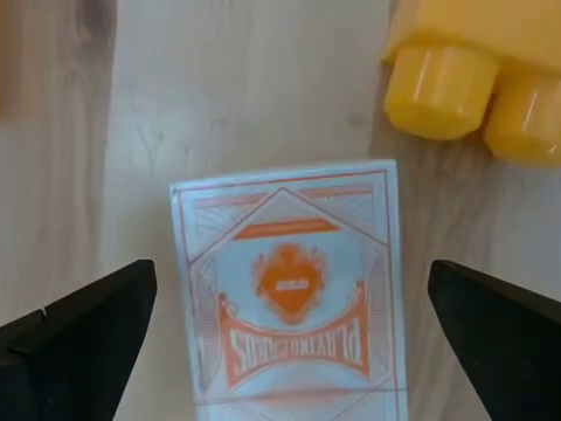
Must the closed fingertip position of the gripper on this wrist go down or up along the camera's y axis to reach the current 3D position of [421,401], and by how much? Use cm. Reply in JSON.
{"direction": "down", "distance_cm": 5.1}

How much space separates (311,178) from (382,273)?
0.122 ft

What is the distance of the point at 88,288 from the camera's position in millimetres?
83

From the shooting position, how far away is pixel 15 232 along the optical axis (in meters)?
0.13

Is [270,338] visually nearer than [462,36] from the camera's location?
No

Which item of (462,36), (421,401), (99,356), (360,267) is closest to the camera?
(99,356)

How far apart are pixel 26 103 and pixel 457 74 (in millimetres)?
134

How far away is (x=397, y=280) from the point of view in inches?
4.74

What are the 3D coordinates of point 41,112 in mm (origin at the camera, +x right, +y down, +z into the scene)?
(-81, -33, 124)

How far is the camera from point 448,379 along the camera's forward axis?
141 millimetres

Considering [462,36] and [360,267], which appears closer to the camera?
[462,36]

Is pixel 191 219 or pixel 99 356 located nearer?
pixel 99 356

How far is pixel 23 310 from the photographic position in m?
0.13

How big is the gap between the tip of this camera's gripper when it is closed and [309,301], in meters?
0.01

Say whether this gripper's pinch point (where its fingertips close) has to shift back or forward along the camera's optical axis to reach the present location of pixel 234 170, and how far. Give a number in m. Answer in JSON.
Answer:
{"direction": "forward", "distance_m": 0.019}

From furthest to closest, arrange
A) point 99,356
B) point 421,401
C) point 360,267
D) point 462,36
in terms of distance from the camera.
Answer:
point 421,401, point 360,267, point 462,36, point 99,356

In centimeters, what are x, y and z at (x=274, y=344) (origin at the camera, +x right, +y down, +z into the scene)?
(-0.2, 4.2, 12.0)

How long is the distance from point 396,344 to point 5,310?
13.9 cm

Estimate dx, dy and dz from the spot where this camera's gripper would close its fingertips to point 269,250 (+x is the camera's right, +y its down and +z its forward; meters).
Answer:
(-0.008, -0.008, 0.006)

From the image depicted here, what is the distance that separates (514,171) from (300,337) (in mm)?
91

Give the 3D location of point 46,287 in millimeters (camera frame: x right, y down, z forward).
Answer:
(-85, 28, 132)

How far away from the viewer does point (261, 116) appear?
0.13m

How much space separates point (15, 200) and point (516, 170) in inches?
6.83

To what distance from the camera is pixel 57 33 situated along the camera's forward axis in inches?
4.78

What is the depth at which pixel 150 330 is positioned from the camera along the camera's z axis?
5.32 inches

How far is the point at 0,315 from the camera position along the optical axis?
13.3cm

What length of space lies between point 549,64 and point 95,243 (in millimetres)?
146
